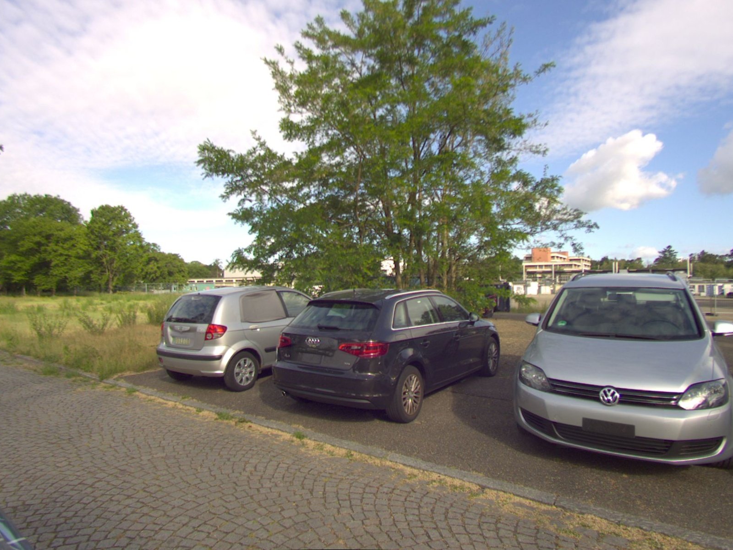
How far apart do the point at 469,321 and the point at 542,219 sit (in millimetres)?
9908

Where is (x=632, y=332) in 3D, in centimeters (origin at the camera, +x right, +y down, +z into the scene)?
(242, 51, 431)

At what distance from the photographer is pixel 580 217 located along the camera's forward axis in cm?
1515

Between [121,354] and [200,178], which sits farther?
[200,178]

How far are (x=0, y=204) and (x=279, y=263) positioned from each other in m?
88.5

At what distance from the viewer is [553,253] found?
14325 mm

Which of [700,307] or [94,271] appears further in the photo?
[94,271]

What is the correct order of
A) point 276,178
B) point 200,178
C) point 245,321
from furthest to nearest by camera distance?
point 276,178 → point 200,178 → point 245,321

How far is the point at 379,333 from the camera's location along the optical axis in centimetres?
484

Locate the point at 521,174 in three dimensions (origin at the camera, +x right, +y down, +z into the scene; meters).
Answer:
(5.59, -3.56, 16.96)

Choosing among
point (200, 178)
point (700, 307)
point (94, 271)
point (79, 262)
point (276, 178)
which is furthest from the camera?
point (79, 262)

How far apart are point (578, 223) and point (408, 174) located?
570 cm

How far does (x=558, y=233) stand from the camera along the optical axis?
14.6 m

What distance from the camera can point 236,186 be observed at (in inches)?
444

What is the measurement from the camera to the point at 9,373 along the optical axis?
822 centimetres

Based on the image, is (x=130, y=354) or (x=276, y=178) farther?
(x=276, y=178)

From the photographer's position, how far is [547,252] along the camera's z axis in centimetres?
1420

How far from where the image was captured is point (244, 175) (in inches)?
447

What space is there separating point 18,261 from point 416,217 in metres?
67.6

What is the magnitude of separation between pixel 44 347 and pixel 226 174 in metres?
5.73

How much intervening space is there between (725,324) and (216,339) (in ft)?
18.8

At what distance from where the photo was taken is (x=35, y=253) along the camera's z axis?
61207 mm

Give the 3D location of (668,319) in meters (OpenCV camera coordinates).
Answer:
(3.42, 0.49, 5.41)
